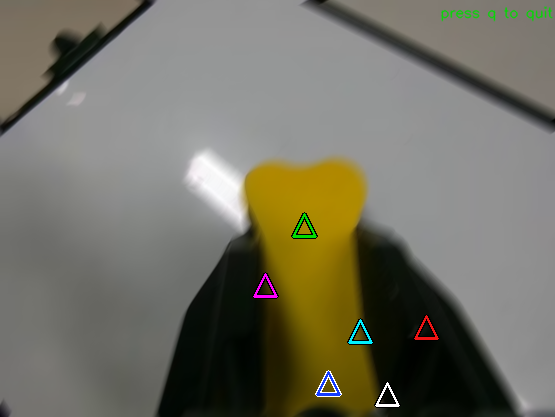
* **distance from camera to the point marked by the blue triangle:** 8.4 centimeters
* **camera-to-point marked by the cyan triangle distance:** 8.8 centimeters
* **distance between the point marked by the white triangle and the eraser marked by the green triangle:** 4.5 centimeters
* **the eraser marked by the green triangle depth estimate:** 9.5 centimeters
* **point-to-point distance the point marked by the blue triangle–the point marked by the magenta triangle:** 2.9 centimeters
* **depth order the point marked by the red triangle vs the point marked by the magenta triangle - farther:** the point marked by the magenta triangle
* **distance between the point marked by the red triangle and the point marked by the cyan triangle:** 2.9 centimeters
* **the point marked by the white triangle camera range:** 7.0 centimeters
